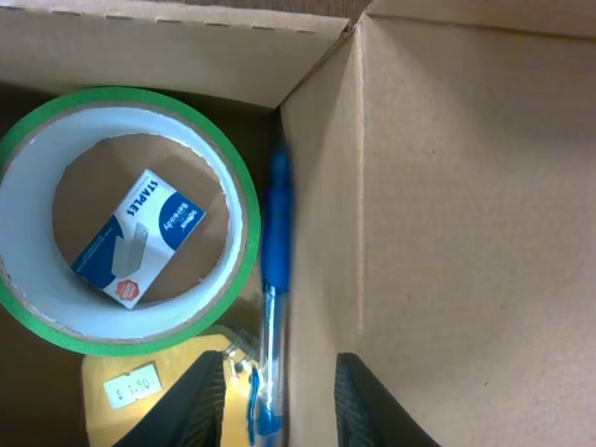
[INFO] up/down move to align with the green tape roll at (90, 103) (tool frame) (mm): up: 53
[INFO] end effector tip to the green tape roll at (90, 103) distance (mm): 100
